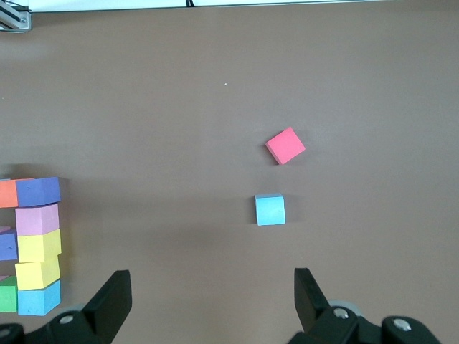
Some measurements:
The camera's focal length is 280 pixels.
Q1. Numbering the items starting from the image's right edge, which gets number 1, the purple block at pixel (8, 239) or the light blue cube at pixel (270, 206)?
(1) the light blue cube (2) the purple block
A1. (1) the light blue cube

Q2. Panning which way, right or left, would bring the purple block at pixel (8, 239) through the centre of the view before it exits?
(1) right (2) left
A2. (2) left

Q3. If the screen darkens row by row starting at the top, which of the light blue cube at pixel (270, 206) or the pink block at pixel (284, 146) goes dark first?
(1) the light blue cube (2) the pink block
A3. (2) the pink block

